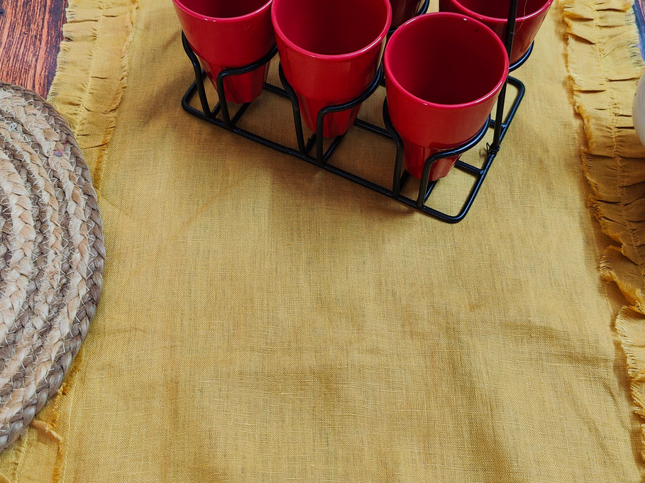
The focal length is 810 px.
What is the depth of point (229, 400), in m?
0.413
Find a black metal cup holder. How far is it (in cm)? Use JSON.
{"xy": [387, 129], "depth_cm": 43.8}
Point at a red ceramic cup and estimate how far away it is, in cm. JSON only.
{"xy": [226, 7], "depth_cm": 47.2}
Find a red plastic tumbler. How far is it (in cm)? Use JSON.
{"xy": [330, 42], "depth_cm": 45.9}
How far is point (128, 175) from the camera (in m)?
0.476
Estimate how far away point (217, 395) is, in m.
0.414
